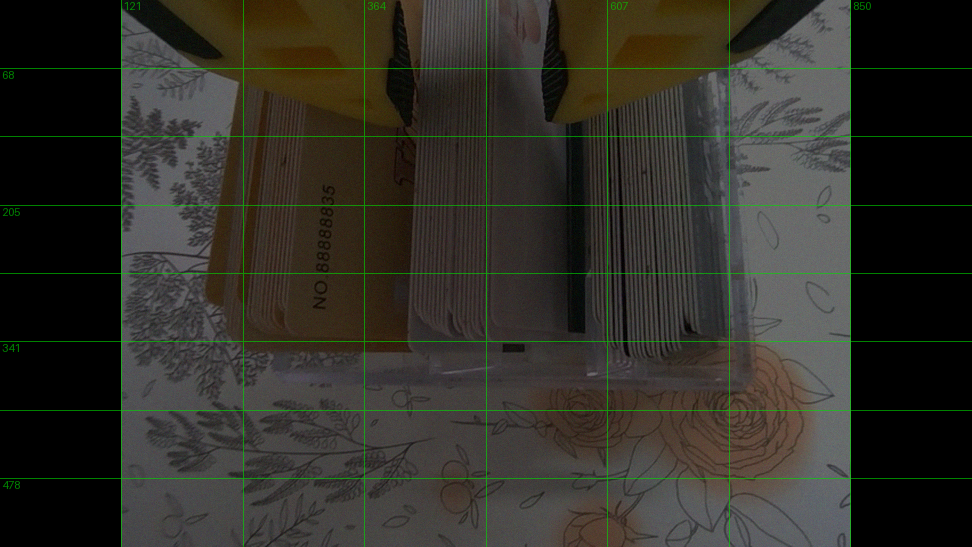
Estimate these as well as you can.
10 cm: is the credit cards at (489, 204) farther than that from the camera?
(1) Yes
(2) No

(2) No

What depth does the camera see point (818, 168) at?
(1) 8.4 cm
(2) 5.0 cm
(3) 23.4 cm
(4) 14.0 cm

(4) 14.0 cm

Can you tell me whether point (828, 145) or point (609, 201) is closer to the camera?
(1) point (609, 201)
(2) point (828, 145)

(1) point (609, 201)

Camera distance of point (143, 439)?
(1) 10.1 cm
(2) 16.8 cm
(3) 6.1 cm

(2) 16.8 cm

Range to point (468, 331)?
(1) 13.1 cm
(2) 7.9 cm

(2) 7.9 cm

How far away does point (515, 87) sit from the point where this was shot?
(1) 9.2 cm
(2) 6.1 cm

(1) 9.2 cm

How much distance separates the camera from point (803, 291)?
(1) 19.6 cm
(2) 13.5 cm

(2) 13.5 cm

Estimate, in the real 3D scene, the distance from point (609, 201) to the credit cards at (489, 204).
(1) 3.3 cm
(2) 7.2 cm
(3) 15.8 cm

(1) 3.3 cm

